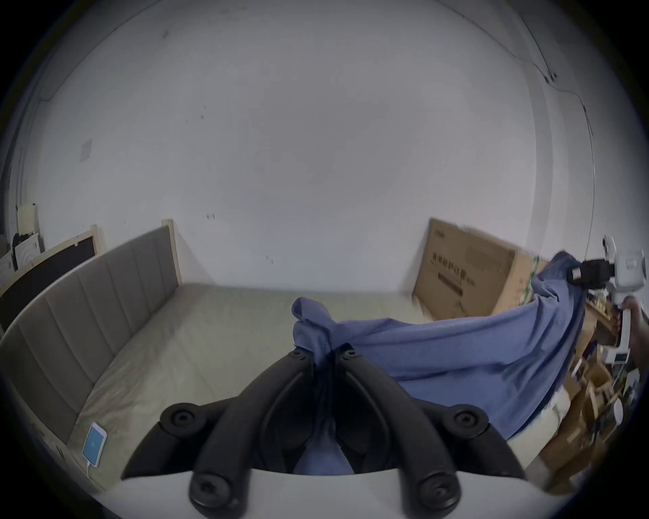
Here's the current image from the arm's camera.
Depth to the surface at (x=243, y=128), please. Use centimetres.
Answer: 75.8
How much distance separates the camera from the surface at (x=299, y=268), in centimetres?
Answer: 106.2
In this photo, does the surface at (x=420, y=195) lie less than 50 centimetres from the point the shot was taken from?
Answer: No
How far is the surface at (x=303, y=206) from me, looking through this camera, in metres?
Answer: 0.949
